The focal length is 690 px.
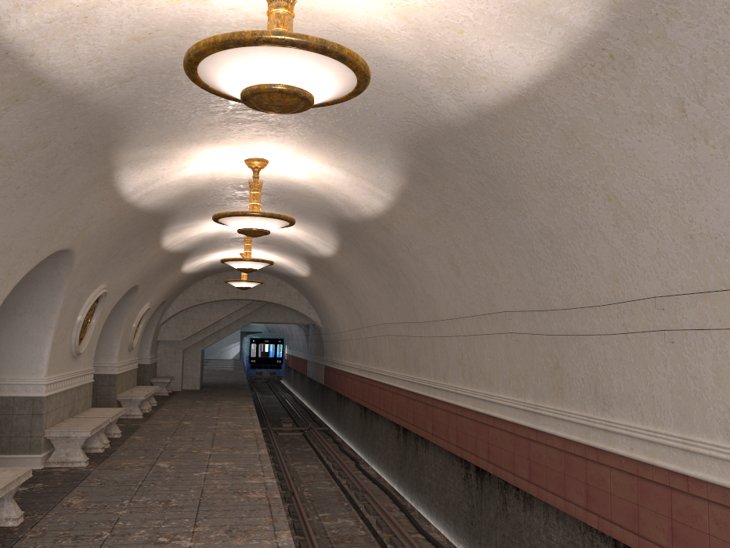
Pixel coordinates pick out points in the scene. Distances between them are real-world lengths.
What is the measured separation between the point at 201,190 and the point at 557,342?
560 cm

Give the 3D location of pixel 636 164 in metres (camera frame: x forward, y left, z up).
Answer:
(4.34, -1.70, 0.69)

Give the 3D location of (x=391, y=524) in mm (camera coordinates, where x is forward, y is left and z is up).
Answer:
(10480, -395, -3760)

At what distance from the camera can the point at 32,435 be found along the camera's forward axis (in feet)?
31.3

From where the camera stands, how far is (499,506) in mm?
8220

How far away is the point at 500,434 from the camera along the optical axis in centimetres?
802

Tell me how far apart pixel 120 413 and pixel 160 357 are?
11532mm

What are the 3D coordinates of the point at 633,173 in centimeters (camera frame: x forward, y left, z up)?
(442, -171, 64)

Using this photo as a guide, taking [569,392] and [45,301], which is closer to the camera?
[569,392]

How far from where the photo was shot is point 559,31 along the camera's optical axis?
3.91 metres

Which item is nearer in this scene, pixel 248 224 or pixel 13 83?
pixel 13 83

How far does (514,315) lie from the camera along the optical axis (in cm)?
732

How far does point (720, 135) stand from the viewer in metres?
3.61

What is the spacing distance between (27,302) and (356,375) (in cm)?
939

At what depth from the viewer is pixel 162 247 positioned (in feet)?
42.5

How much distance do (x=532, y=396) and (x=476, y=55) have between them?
3.87m

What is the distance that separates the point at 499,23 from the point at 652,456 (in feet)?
10.7

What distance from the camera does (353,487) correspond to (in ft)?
43.9

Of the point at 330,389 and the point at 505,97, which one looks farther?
the point at 330,389

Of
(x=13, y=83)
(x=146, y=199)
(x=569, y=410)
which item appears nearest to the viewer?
(x=13, y=83)

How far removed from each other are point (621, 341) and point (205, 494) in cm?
518

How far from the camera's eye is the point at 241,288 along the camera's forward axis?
703 inches

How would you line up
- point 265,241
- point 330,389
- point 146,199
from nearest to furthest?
1. point 146,199
2. point 265,241
3. point 330,389
